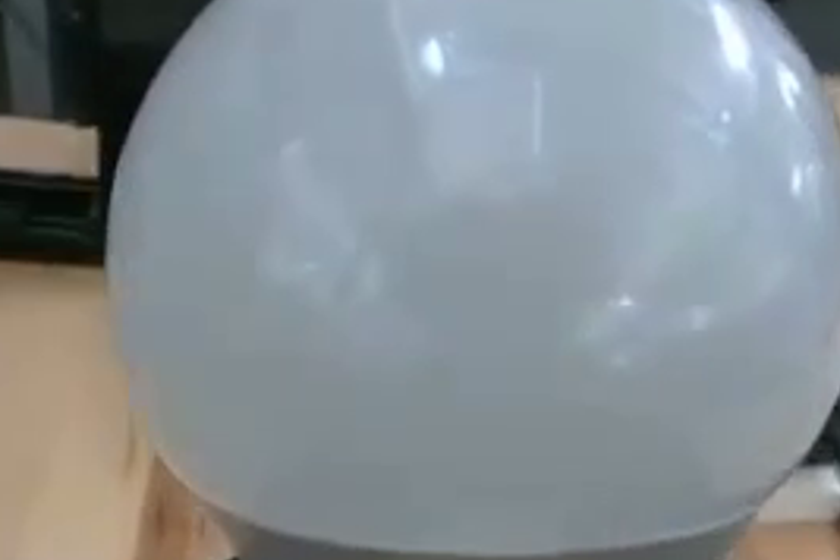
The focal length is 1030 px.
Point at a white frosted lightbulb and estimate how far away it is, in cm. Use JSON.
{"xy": [486, 231], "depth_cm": 6.2}
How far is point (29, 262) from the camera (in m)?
0.57
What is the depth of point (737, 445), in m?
0.07
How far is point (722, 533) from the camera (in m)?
0.07
